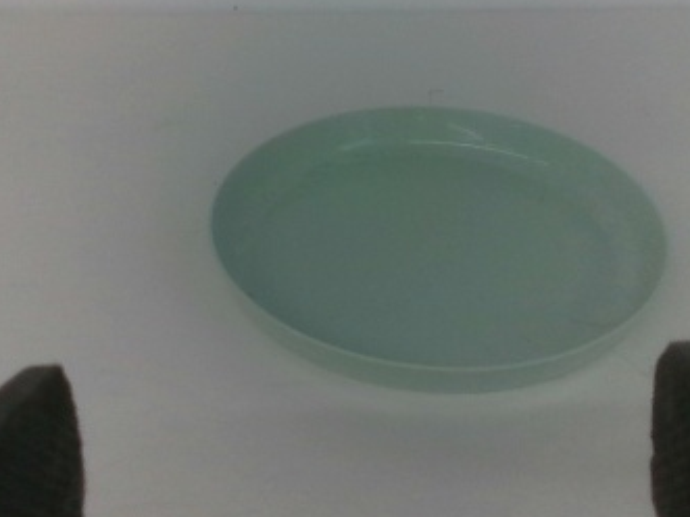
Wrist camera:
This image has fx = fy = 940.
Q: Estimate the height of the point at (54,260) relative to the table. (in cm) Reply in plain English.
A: Its height is 0.0 cm.
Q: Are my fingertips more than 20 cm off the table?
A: Nope
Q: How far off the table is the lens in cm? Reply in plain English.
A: It's 23.5 cm up.
